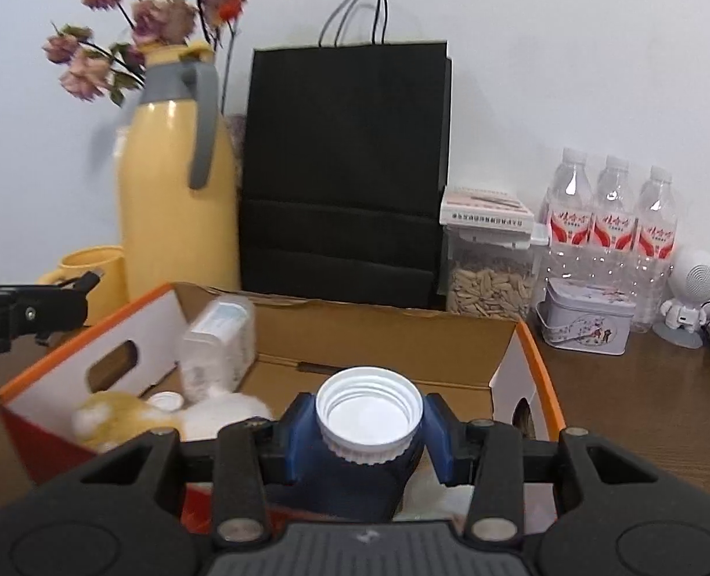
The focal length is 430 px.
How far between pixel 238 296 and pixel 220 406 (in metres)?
0.148

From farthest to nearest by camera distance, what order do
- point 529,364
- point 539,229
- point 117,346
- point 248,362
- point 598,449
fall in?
point 539,229, point 248,362, point 117,346, point 529,364, point 598,449

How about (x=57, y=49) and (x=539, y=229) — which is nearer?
(x=539, y=229)

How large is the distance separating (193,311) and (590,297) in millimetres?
423

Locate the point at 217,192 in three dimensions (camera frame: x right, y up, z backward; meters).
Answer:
(-0.143, 0.100, -0.427)

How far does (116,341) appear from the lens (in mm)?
310

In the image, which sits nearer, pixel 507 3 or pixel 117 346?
pixel 117 346

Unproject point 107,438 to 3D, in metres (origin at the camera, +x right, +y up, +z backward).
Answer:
(-0.143, -0.085, -0.208)

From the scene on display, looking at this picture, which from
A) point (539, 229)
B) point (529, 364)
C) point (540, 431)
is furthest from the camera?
point (539, 229)

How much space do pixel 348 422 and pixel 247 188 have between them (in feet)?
1.492

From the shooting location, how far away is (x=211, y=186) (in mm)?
417

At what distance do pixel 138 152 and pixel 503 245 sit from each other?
1.294 ft

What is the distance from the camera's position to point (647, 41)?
16.44 inches

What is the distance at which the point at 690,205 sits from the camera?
1.530ft

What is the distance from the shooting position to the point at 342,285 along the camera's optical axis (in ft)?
1.732

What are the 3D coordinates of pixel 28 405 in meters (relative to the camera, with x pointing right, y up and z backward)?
(-0.212, -0.073, -0.213)

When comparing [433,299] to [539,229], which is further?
[433,299]

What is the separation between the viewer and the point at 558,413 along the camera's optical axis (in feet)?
0.709

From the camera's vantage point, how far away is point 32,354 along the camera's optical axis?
37.7 cm

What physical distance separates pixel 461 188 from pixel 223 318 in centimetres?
35.5

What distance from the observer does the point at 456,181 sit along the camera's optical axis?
0.563 metres

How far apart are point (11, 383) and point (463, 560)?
28.1 cm

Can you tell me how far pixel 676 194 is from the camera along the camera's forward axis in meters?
0.470
